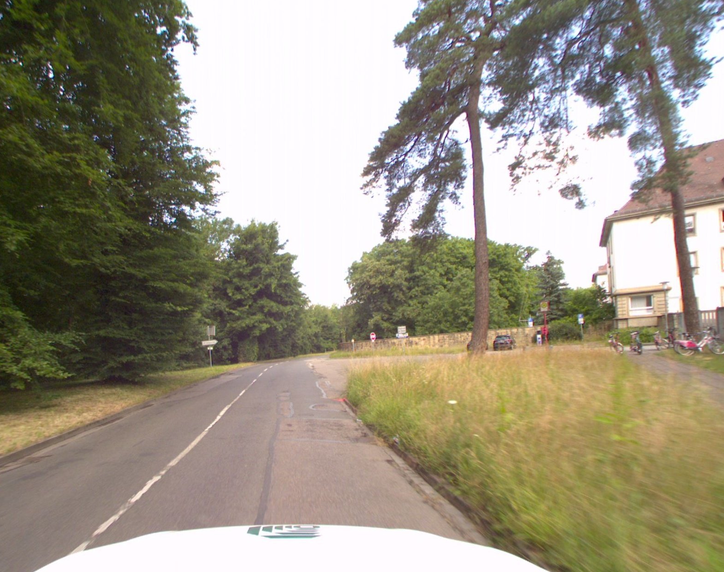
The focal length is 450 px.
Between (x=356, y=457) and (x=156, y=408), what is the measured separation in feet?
29.0

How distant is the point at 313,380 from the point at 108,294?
9956 mm

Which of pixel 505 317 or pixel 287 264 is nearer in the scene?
pixel 287 264

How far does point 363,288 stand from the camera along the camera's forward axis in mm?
78384

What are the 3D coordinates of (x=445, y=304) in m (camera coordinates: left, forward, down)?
(-11.60, 68.94, 3.02)

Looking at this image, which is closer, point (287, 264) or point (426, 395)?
point (426, 395)

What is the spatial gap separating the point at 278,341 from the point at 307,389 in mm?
59692

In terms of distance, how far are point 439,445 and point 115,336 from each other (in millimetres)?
16651

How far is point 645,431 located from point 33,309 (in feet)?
80.9

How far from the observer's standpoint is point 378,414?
8307 mm

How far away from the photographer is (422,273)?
260 feet

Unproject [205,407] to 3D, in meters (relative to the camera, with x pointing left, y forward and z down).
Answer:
(4.36, 11.58, 3.29)

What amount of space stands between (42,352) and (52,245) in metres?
3.17

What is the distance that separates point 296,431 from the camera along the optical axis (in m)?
7.99

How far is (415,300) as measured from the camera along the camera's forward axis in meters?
76.9

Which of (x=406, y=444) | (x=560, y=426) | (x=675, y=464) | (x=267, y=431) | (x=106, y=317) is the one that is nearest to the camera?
(x=675, y=464)

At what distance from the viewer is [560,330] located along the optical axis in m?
52.4

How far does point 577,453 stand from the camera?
3.90 m

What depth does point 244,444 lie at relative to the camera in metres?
6.90

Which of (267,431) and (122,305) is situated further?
(122,305)

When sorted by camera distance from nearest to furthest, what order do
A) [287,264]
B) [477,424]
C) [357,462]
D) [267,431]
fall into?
[477,424] < [357,462] < [267,431] < [287,264]

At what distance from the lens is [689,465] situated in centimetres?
349

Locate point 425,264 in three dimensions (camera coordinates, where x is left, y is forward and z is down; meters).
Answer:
(-9.91, 79.95, -3.21)
